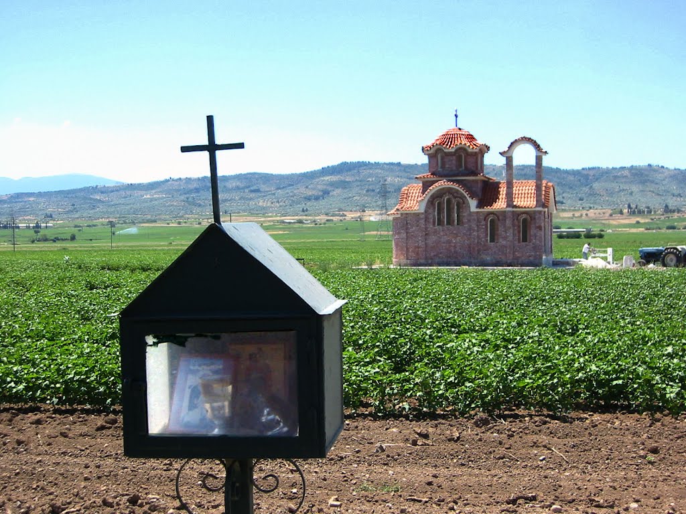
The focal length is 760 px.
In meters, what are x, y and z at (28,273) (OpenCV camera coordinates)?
(-16.71, 0.87, 40.62)

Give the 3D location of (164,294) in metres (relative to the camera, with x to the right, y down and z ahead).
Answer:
(-0.85, 0.18, 3.64)

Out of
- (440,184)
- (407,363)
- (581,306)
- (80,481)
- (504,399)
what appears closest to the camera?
(80,481)

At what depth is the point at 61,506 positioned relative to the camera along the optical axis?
20.7 ft

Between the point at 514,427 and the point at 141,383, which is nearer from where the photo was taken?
the point at 141,383

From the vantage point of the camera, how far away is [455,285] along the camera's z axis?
94.2 ft

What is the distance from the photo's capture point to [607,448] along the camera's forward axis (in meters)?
8.07

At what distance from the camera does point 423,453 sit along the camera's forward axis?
307 inches

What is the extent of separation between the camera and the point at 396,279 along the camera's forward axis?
32.4m

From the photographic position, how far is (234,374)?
145 inches

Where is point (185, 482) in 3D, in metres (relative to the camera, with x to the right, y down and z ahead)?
(-1.44, 2.06, 6.98)

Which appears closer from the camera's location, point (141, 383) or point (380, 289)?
point (141, 383)

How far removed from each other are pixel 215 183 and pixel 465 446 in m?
5.21

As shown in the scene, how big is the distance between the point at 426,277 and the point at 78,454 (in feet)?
88.5

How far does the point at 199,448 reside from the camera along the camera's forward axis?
3621 mm

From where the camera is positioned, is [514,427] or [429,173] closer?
[514,427]

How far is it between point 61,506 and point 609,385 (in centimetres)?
688

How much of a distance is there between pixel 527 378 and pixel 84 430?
217 inches

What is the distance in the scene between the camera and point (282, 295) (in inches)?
141

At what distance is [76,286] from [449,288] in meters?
14.8

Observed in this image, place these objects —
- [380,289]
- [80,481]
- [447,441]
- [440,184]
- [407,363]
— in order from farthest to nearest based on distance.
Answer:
[440,184], [380,289], [407,363], [447,441], [80,481]

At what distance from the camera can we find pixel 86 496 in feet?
21.6

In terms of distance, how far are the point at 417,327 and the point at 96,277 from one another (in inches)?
978
